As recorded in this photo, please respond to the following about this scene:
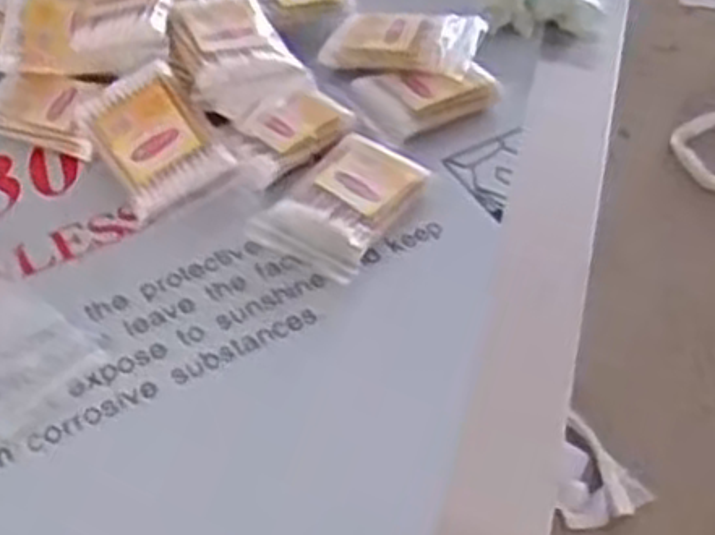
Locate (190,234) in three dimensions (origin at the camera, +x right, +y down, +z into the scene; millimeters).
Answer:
(-88, -18, 614)

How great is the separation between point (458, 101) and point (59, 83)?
0.748 ft

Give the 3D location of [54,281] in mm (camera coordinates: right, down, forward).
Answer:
(-153, 7, 593)

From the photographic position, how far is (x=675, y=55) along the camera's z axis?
1.51 m

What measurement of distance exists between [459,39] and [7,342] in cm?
31.3

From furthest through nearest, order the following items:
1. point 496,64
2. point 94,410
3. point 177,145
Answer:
point 496,64 > point 177,145 > point 94,410

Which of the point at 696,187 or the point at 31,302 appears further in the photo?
the point at 696,187

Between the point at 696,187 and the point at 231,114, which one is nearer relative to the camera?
the point at 231,114

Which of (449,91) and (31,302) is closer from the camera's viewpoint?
(31,302)

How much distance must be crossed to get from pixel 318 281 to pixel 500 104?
0.17 metres

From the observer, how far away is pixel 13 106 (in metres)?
0.66

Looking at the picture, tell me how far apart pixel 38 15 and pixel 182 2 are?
8.3 centimetres

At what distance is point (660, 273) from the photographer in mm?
1237

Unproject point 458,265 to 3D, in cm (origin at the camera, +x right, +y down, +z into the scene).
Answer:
(5.5, -0.1, 62.3)

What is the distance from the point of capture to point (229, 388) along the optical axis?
22.01 inches

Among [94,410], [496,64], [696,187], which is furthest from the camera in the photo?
[696,187]

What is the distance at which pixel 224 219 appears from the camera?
61.8cm

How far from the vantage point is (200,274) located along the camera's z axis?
1.978 ft

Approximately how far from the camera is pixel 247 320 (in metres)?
0.58

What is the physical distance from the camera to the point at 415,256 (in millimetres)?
618

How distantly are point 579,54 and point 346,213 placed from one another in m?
0.24

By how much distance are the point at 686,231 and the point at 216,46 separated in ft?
2.60

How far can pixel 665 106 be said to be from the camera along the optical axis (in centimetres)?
146.5
